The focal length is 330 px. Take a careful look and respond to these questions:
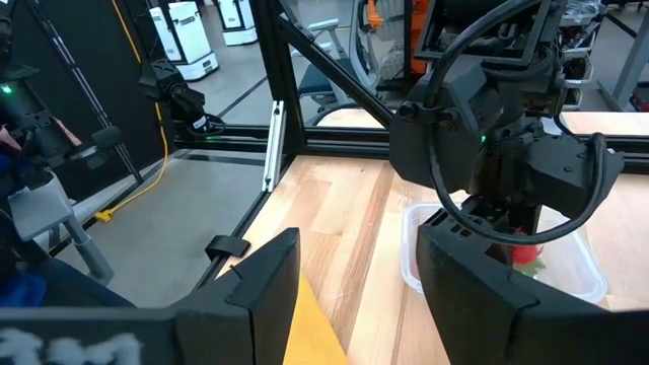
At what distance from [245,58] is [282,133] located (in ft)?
13.114

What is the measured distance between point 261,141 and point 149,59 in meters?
0.241

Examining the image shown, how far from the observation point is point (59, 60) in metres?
1.765

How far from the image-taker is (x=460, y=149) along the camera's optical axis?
195mm

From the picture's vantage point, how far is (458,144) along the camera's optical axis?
0.195 m

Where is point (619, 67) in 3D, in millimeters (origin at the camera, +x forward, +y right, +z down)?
(2326, 2105, -841)

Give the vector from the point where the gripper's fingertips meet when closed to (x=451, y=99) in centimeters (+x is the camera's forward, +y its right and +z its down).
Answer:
(7.9, 6.2, -6.7)

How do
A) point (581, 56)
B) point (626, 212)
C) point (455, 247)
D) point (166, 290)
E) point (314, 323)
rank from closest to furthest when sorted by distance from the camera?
1. point (455, 247)
2. point (314, 323)
3. point (626, 212)
4. point (166, 290)
5. point (581, 56)

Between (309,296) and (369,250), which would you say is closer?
(309,296)

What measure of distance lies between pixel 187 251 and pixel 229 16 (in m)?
3.399

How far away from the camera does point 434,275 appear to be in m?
0.090

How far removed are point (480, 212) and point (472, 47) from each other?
5.09 inches

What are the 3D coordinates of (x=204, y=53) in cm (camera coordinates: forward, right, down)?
(361.1, -134.4, -145.6)

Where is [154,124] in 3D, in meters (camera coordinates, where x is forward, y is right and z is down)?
(2.272, -1.192, -0.421)

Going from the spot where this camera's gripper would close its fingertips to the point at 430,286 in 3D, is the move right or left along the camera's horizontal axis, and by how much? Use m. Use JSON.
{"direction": "right", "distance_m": 0.019}

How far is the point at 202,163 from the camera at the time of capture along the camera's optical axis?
87.90 inches

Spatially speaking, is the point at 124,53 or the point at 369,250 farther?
the point at 124,53

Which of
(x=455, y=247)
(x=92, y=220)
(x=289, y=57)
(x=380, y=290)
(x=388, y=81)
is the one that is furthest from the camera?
(x=388, y=81)

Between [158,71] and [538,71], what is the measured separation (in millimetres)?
585

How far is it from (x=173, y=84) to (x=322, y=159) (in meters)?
0.308

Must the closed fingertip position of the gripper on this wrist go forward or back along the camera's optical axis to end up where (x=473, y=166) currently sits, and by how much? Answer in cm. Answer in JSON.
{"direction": "forward", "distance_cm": 8.8}

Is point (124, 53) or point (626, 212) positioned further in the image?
point (124, 53)

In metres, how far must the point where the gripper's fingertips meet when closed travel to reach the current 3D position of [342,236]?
0.326

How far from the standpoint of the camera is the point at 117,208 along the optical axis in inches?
76.93

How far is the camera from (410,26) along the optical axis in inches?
86.65

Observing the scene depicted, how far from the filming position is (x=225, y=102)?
9.971ft

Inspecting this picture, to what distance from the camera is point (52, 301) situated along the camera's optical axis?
2.351ft
